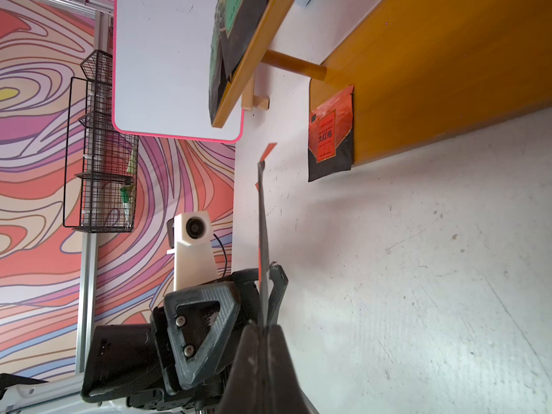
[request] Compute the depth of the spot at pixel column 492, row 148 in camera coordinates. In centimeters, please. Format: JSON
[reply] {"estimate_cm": 15}
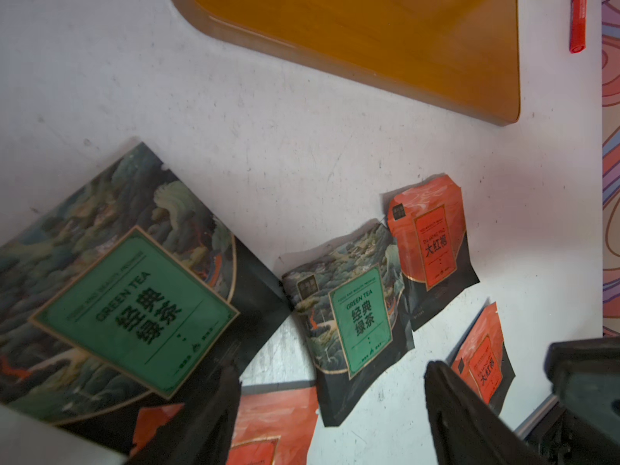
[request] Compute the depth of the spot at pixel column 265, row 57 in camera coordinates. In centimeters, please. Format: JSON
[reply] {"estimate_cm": 12}
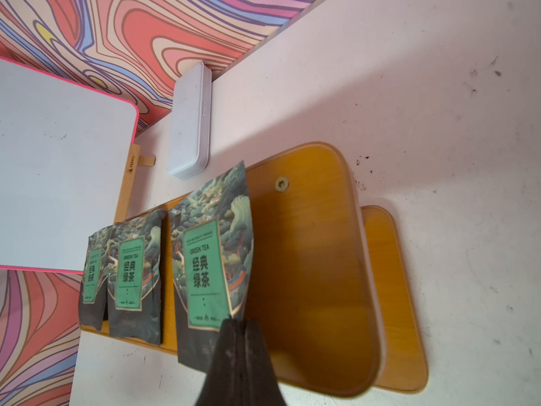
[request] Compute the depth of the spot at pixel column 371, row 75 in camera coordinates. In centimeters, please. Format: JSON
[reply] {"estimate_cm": 26}
